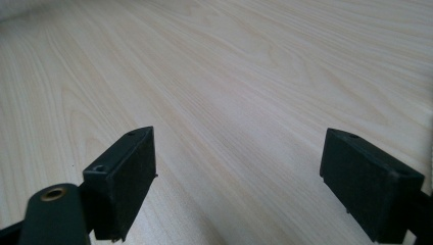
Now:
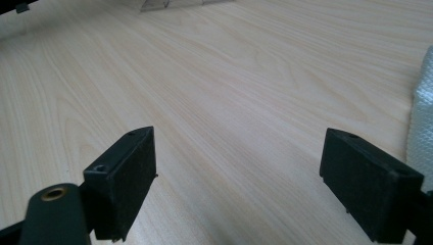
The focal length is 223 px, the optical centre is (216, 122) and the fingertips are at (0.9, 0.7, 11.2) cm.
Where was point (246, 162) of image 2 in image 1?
[260, 164]
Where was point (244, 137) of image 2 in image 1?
[258, 137]
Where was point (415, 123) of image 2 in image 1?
out of view
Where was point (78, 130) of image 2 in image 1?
[84, 122]
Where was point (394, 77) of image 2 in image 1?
[417, 79]
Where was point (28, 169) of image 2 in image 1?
[32, 162]
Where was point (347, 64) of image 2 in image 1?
[367, 64]
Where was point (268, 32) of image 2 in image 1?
[282, 26]
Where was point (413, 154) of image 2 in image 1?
out of view
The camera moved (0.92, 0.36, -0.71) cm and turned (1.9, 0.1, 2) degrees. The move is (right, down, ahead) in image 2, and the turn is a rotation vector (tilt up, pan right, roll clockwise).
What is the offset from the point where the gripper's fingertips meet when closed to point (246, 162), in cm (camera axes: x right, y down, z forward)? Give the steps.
In image 1: (260, 164)
Lens distortion: small
With the camera's turn undone = (260, 164) rotated by (-1.9, -0.1, -2) degrees = (261, 170)
Parallax in x = 261 - 246 = 15 px
Pixels from centre = 261 - 216 = 45 px
Depth = (focal length * move right - pixels from centre * move ahead) / parallax = (223 * 0.92 - 45 * (-0.71)) / 15 = (205.16 - (-31.95)) / 15 = 237.11 / 15 = 15.8 cm
Right of the camera = (x - centre x) * depth / focal length = (246 - 216) * 15.8 / 223 = 2.1 cm
Down from the camera = (y - centre y) * depth / focal length = (162 - 122) * 15.8 / 223 = 2.8 cm
Offset = (right, down, depth) - fingertips = (2.1, 2.8, 15.8) - (0.9, 0.7, 11.2) = (1.2, 2.1, 4.6) cm
If I closed now, would that point be between the fingertips? no
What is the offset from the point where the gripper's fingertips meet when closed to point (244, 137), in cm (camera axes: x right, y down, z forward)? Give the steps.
In image 1: (258, 137)
Lens distortion: small
With the camera's turn undone = (258, 137) rotated by (-1.9, -0.1, -2) degrees = (258, 143)
Parallax in x = 258 - 244 = 14 px
Pixels from centre = 258 - 216 = 42 px
Depth = (focal length * move right - pixels from centre * move ahead) / parallax = (223 * 0.92 - 42 * (-0.71)) / 14 = (205.16 - (-29.82)) / 14 = 234.98 / 14 = 16.8 cm
Right of the camera = (x - centre x) * depth / focal length = (244 - 216) * 16.8 / 223 = 2.1 cm
Down from the camera = (y - centre y) * depth / focal length = (137 - 122) * 16.8 / 223 = 1.1 cm
Offset = (right, down, depth) - fingertips = (2.1, 1.1, 16.8) - (0.9, 0.7, 11.2) = (1.2, 0.4, 5.6) cm
If I closed now, would that point be between the fingertips? no
